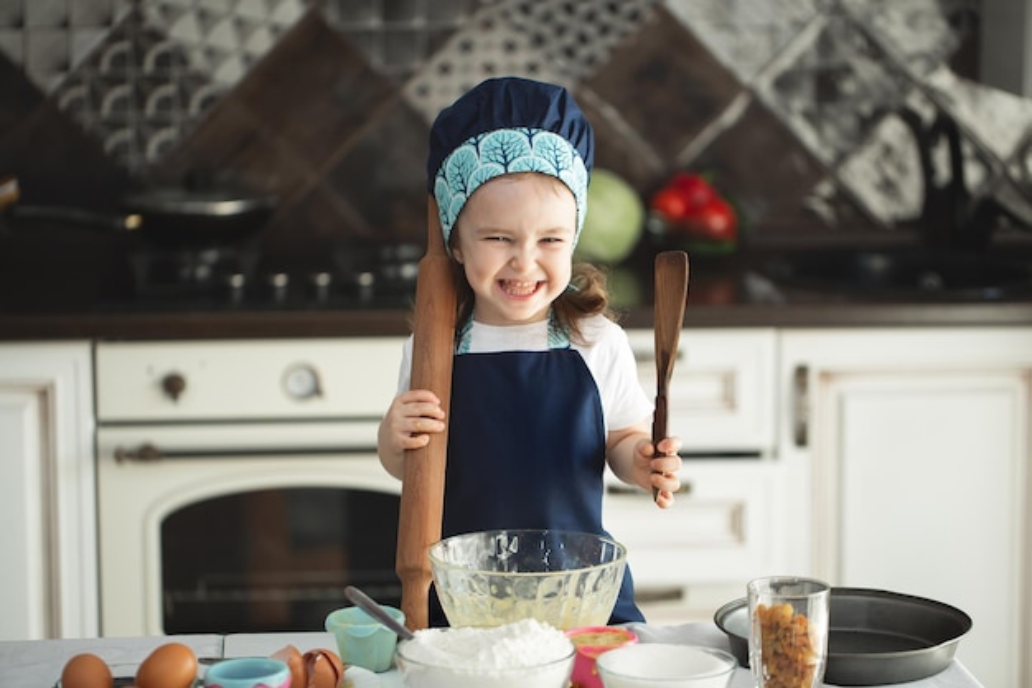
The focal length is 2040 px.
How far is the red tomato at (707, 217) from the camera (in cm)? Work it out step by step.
Opposite edges: (682, 221), (737, 221)
True size: about 10.1 cm
Apparent size = 737 - 682 = 55 px
Distance = focal length * true size / apparent size = 2040 * 10.1 / 55 = 374.6 cm
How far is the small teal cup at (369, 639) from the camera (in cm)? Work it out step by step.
Opposite edges: (324, 621), (403, 621)
True size: about 7.2 cm
Apparent size = 403 - 324 = 79 px
Distance = focal length * true size / apparent size = 2040 * 7.2 / 79 = 185.9 cm
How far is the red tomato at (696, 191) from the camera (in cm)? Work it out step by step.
Opposite edges: (679, 173), (706, 204)
True size: about 7.8 cm
Apparent size = sqrt((706 - 679)^2 + (204 - 173)^2) = 41 px
Distance = focal length * true size / apparent size = 2040 * 7.8 / 41 = 388.1 cm
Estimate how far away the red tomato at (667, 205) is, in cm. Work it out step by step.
Opposite edges: (651, 205), (687, 204)
True size: about 6.8 cm
Apparent size = sqrt((687 - 651)^2 + (205 - 204)^2) = 36 px
Distance = focal length * true size / apparent size = 2040 * 6.8 / 36 = 385.3 cm
